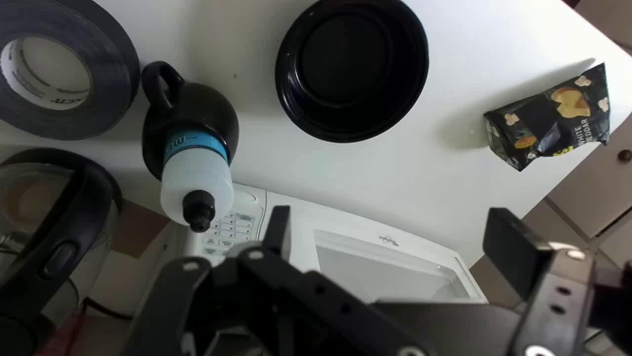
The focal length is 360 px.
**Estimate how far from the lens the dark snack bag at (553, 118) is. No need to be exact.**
Close to 51 cm.

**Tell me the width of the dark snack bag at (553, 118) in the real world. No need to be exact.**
The dark snack bag at (553, 118): about 9 cm.

